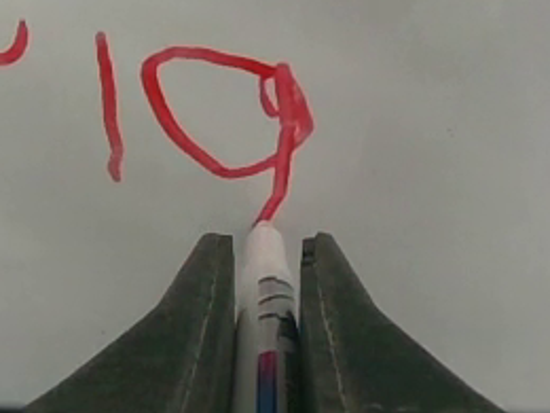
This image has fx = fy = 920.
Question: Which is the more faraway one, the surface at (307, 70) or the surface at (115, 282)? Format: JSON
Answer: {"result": "surface at (115, 282)"}

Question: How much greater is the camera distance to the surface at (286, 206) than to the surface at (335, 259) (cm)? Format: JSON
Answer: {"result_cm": 6.7}

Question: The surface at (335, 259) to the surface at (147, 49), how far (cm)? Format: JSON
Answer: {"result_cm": 6.2}

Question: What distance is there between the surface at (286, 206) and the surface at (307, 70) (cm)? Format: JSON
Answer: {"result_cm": 3.8}

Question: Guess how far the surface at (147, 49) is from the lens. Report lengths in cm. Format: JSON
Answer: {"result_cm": 16.8}

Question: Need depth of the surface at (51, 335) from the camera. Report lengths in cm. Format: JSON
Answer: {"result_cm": 23.8}

